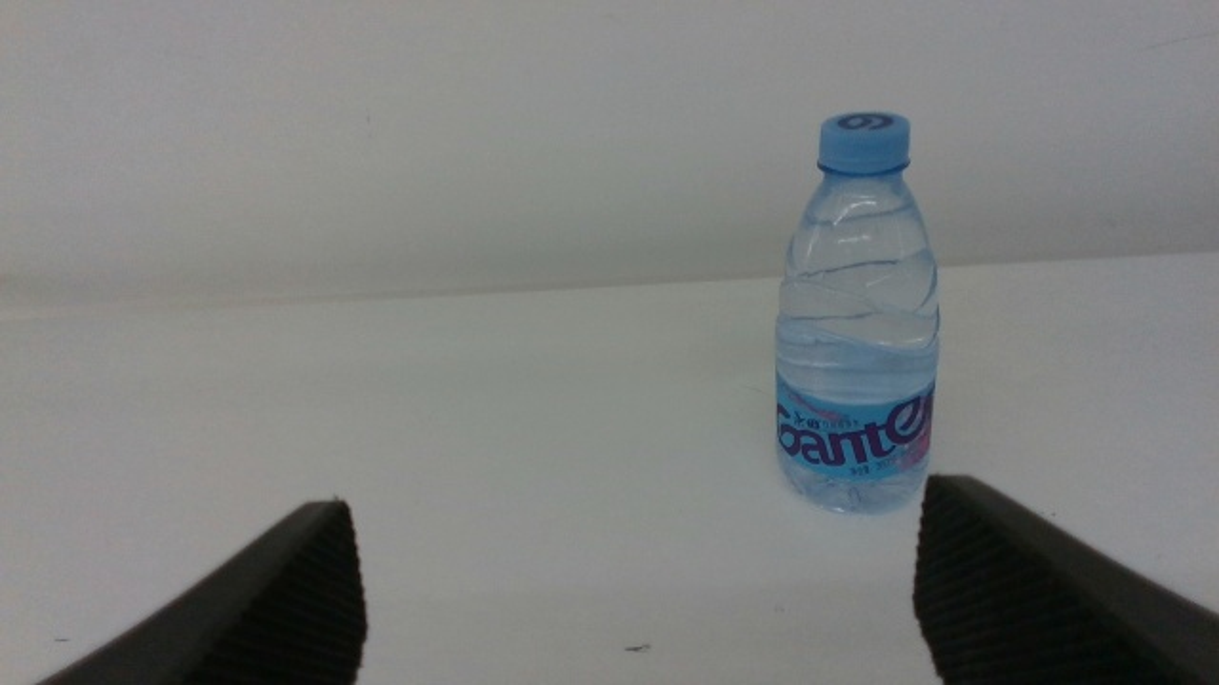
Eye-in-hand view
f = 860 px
If one were laid flat on top of the other, which could completely hide the other from above, the bottle seen at (858, 326) or the blue cap seen at (865, 136)? Format: JSON -> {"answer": "the bottle"}
Ranking the objects by how close they appear to the image's bottom edge, closest first, does the blue cap seen at (865, 136) rank above the bottle seen at (858, 326)? Format: JSON -> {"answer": "no"}
Placing ten identical items end to end, which would make the shorter row: ten of the bottle seen at (858, 326) or the blue cap seen at (865, 136)? Format: JSON -> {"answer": "the blue cap"}
